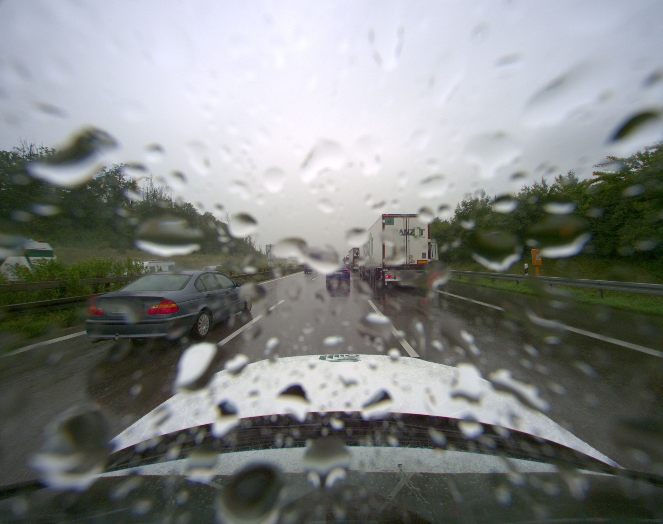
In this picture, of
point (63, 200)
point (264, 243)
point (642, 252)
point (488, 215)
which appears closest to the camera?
point (642, 252)

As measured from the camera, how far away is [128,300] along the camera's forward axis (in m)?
3.96

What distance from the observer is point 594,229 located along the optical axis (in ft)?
40.7

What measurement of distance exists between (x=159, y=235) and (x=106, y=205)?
1547cm

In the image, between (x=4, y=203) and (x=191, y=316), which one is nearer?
(x=191, y=316)

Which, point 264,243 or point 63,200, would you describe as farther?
point 63,200

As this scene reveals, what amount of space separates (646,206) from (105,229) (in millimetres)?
91260

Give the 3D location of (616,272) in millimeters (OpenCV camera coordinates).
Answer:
(13105, 537, 11577)

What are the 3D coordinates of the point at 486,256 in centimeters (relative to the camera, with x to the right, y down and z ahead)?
(1356, -34, 2244)

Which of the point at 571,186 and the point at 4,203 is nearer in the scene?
the point at 571,186

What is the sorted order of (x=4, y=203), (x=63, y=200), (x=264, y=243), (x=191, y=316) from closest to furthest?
(x=191, y=316) → (x=264, y=243) → (x=4, y=203) → (x=63, y=200)

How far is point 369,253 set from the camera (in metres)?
13.4

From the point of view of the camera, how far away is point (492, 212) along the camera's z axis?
2300 cm

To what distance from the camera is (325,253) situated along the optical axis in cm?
1716

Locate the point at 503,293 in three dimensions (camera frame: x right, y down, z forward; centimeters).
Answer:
(910, 178, 1350)

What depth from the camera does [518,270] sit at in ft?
57.5

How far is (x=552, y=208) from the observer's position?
48.3 ft

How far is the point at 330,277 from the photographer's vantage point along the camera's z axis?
1714cm

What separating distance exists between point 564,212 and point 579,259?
2715 millimetres

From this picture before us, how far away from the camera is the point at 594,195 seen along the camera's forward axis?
13491 millimetres

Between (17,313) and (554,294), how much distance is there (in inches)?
654

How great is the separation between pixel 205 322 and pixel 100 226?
8429 cm

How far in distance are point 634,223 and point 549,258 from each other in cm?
553
